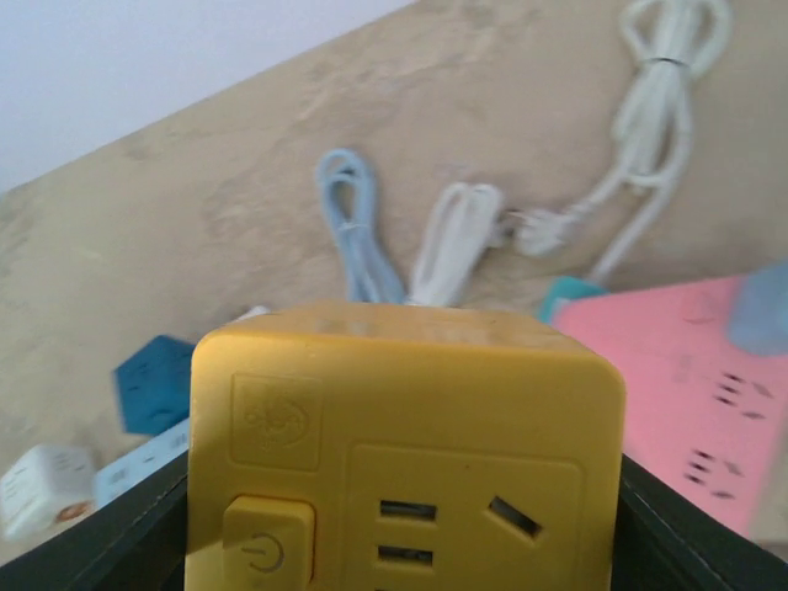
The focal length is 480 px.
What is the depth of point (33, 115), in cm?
60.9
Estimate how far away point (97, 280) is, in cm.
56.1
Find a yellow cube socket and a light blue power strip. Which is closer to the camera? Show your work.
Yellow cube socket: at (387, 448), depth ≈ 6.3 cm
Light blue power strip: at (118, 477), depth ≈ 40.0 cm
Depths: 6.3 < 40.0
Answer: yellow cube socket
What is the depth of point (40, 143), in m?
0.66
